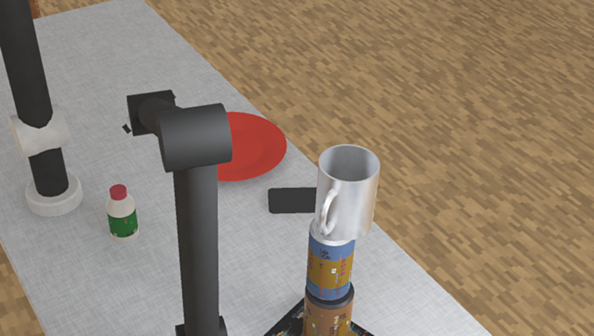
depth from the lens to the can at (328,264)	1.03 m
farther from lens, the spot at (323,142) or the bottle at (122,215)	The spot at (323,142)
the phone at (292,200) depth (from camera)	1.46 m
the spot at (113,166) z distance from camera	1.53 m
